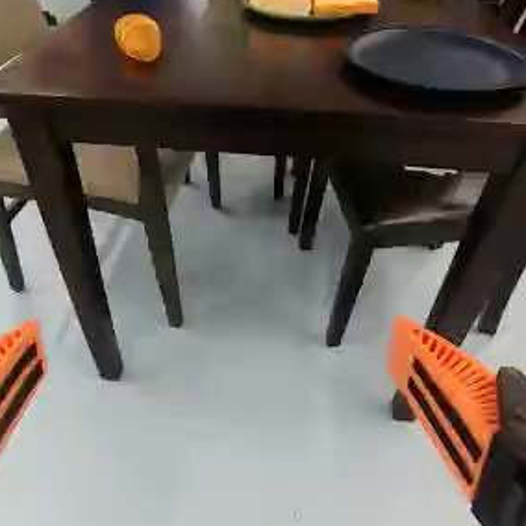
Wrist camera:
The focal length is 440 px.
In standard image coordinates, is the x value of the croissant less than half the image width?
[A] yes
[B] no
-> [A] yes
If each half of the frame held a separate inventory, which half's inventory, left or right, would contain the empty plate located at (439, 62)?
[A] right
[B] left
-> [A] right
Which way should the camera pan to push the empty plate located at (439, 62) out of the frame as quickly as possible: left or right?
[A] right
[B] left
-> [B] left
